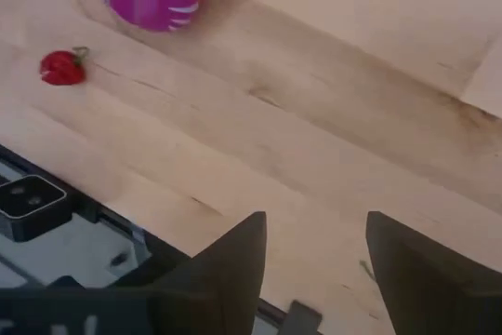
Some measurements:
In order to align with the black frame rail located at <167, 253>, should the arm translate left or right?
Looks like left.

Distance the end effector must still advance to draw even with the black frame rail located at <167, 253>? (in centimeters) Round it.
12 cm along the approach axis.

